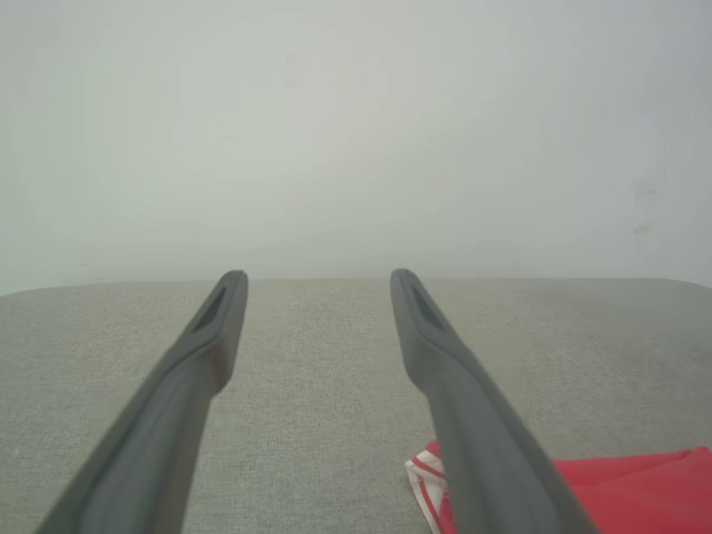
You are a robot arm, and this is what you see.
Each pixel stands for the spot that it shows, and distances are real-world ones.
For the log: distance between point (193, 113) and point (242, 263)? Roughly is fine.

27 cm

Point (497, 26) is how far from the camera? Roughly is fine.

58 cm

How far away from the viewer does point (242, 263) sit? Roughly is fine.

66 cm

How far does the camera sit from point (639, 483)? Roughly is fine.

25 cm

